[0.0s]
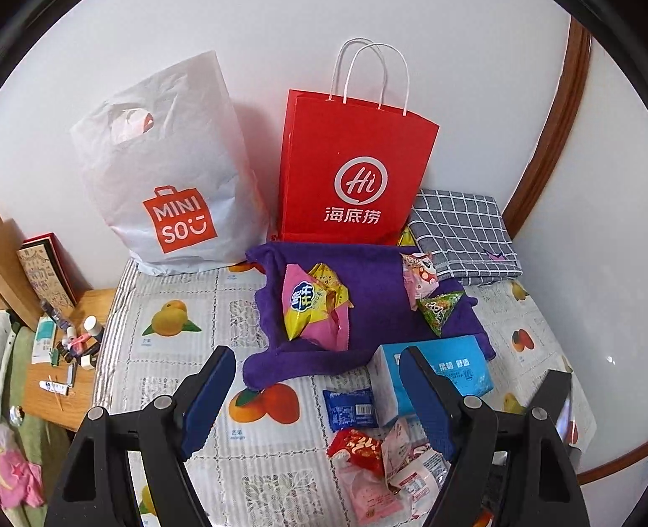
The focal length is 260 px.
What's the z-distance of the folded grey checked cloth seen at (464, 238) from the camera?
0.513 m
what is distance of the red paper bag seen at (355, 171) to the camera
0.361 m
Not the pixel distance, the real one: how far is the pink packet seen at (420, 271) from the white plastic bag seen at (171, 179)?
0.384 m
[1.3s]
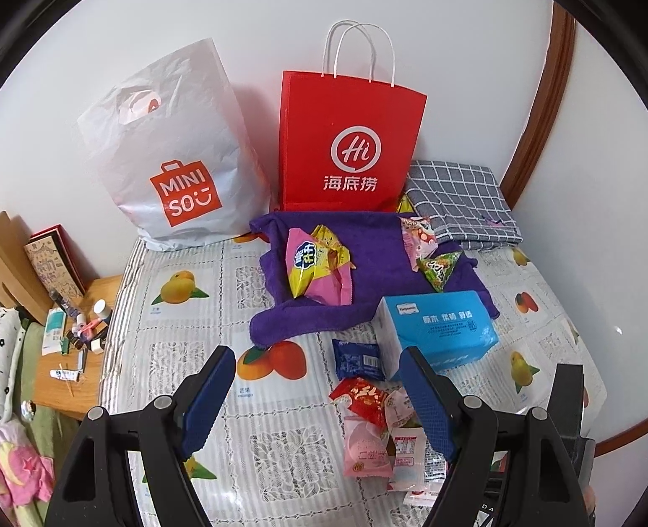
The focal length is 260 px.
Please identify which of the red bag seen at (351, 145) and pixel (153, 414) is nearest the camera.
Pixel (153, 414)
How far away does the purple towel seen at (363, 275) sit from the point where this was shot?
0.393 m
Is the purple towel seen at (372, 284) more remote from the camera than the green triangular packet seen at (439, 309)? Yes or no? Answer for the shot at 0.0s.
Yes
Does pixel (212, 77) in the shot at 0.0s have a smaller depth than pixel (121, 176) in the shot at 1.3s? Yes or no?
Yes
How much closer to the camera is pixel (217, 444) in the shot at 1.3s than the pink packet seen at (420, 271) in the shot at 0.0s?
0.197 m
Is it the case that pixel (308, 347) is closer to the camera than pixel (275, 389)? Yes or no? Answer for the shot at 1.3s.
No
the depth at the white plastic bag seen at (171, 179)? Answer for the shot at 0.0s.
0.260 m
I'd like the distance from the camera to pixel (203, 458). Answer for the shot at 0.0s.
0.194 m
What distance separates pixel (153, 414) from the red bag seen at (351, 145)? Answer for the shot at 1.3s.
0.407 m
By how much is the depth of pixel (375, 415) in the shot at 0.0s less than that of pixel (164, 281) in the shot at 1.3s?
0.078 m
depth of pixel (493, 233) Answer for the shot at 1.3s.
0.482 m
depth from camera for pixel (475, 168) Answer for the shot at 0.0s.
0.531 m
